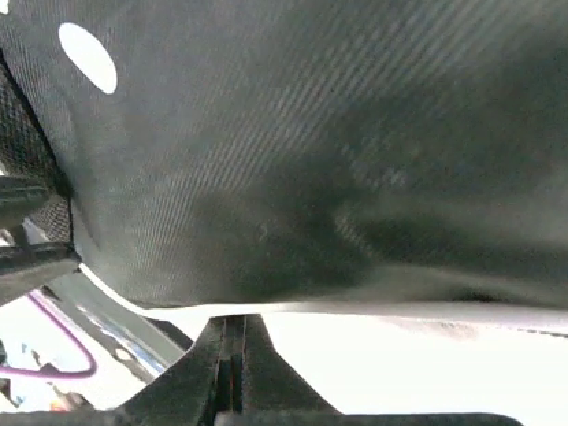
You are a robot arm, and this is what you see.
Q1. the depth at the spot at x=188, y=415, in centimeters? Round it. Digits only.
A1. 7

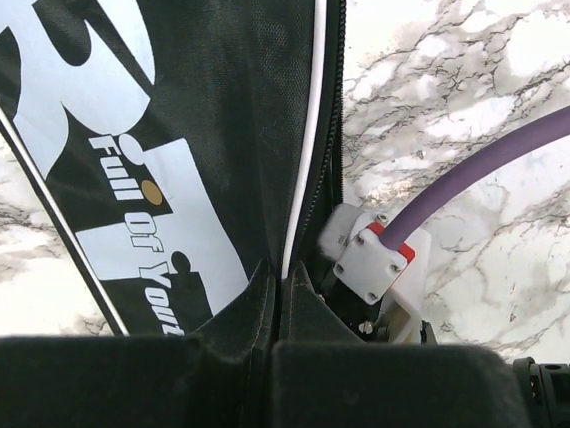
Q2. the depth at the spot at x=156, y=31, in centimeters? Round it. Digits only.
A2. 16

